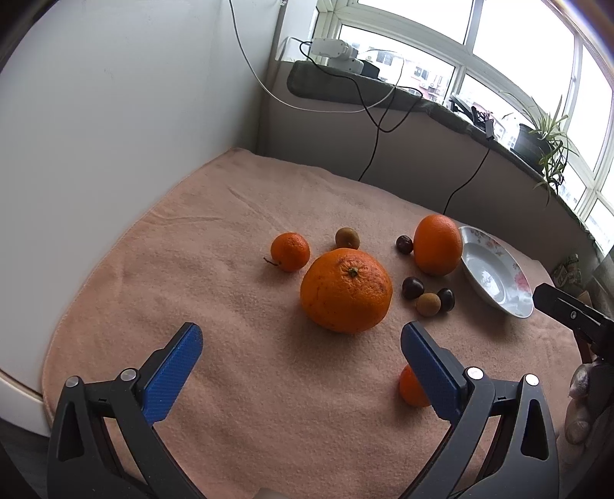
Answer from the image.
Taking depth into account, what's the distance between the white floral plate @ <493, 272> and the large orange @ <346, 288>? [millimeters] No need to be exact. 315
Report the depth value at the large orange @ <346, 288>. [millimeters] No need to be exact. 161
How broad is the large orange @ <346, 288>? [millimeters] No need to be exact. 69
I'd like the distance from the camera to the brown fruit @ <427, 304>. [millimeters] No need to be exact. 208
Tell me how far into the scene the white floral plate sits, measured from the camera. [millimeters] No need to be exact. 295
